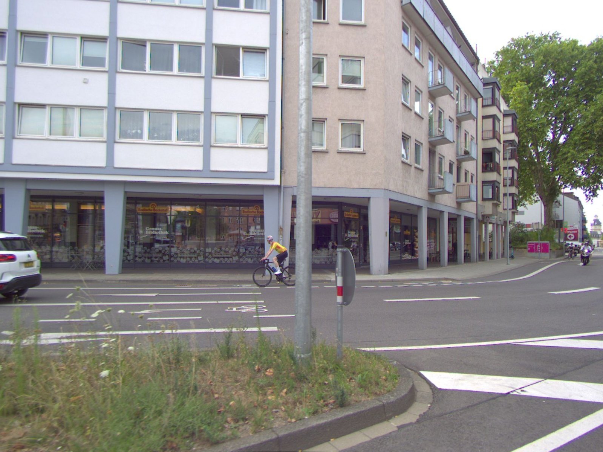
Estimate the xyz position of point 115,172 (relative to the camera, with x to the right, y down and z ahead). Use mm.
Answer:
(-7601, -2104, 14840)

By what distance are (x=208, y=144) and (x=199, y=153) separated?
1.79 ft

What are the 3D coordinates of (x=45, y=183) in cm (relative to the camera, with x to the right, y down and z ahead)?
(-1054, -169, 1485)

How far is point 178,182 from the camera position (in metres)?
15.6

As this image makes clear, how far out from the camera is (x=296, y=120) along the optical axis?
12.6 feet

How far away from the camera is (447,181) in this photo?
70.3 ft

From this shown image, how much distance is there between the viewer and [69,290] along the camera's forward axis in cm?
1011

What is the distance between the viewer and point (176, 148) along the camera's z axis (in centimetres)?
1524

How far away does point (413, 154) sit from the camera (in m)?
21.0

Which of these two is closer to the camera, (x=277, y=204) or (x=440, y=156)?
(x=277, y=204)

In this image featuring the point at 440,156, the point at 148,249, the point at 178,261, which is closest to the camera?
the point at 178,261

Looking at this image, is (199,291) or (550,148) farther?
(550,148)

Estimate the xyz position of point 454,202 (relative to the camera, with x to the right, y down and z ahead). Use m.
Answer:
(10.51, -1.57, 26.02)

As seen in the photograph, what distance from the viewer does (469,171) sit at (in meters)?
29.3

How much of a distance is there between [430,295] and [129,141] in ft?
41.6

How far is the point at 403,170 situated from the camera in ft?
61.9

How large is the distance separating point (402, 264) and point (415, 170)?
19.0 ft

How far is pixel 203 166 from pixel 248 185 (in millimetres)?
2039

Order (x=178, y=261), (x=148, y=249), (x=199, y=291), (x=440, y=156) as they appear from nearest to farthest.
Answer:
(x=199, y=291), (x=178, y=261), (x=148, y=249), (x=440, y=156)

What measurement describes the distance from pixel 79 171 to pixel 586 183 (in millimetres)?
67999

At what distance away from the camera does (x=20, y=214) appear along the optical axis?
14676mm

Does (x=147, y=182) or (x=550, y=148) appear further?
(x=550, y=148)

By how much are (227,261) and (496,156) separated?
85.0ft
